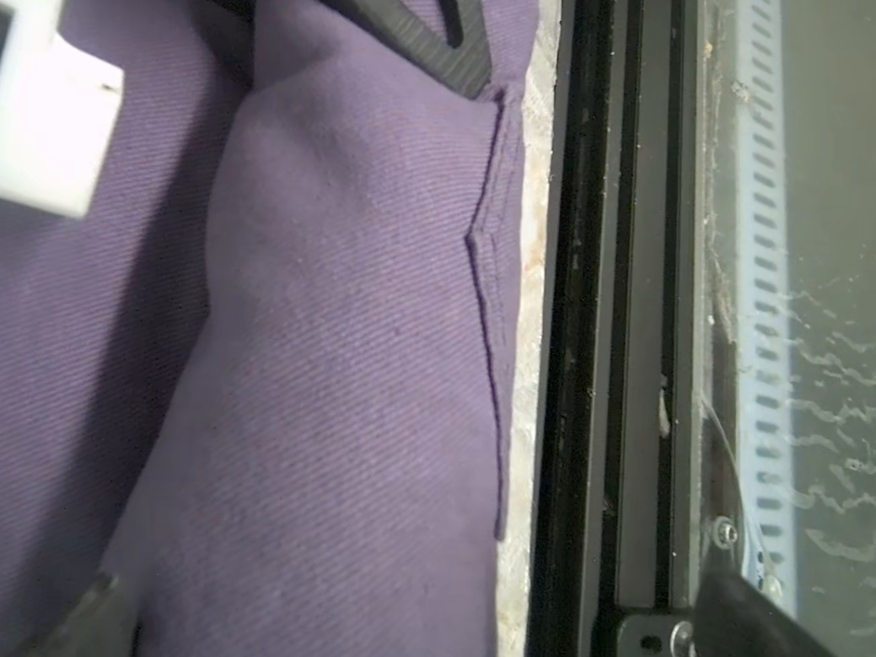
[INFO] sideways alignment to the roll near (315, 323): Left: 2.2 centimetres.
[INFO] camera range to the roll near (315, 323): 12.0 centimetres.
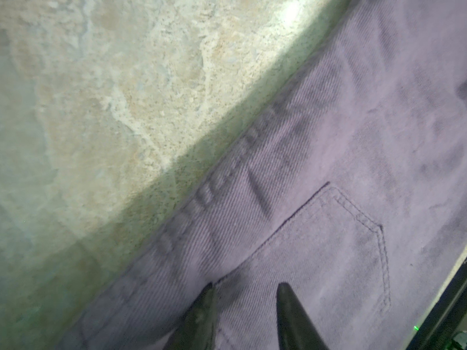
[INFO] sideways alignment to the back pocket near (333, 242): Right: 5.6 centimetres.
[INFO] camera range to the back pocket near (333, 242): 12.7 centimetres.
